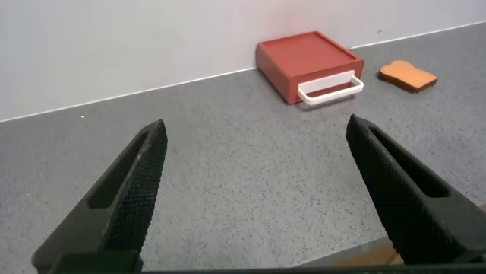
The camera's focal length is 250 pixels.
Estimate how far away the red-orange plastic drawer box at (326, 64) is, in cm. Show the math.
Physical size ≈ 22.8 cm
Endpoints: (267, 77), (360, 58)
Apparent size = √((360 − 267)² + (77 − 58)²) = 95 px
Distance from the camera = focal length × physical size / apparent size = 250 × 22.8 / 95 = 60.0 cm
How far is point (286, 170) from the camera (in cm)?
46.0
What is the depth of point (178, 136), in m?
0.555
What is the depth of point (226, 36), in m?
0.679
